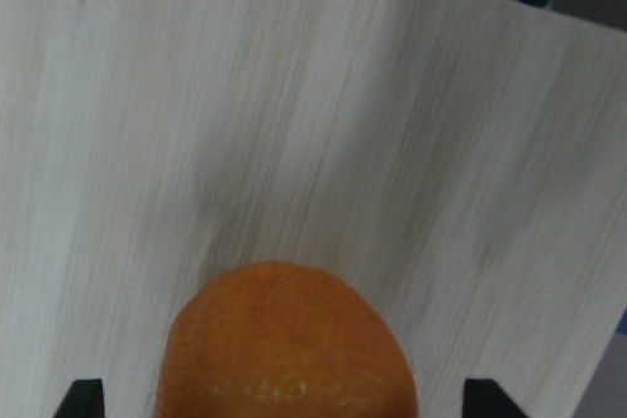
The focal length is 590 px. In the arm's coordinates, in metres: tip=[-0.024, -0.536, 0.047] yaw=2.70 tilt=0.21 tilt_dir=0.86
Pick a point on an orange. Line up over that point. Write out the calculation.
Orange: at (286, 390)
Going straight down, the gripper lands at: (278, 394)
Gap right in the picture ≈ 0.001 m
Gap up in the picture ≈ 0.018 m
Picture right, in the arm's axes = (cos(yaw), sin(yaw)) = (cos(2.70), sin(2.70)) = (-0.904, 0.427)
Picture up, in the arm's axes = (-sin(yaw), cos(yaw)) = (-0.427, -0.904)
Move = gap right × picture right + gap up × picture up = 0.001 × (-0.904, 0.427) + 0.018 × (-0.427, -0.904) = (-0.009, -0.016) m
Target = tip + move = (-0.024, -0.536) + (-0.009, -0.016) = (-0.033, -0.552) m
Distance to move = √((-0.009)² + (-0.016)²) = 0.018 m
Lined up already (within 0.02 m)? 0.018 < 0.02, so yes
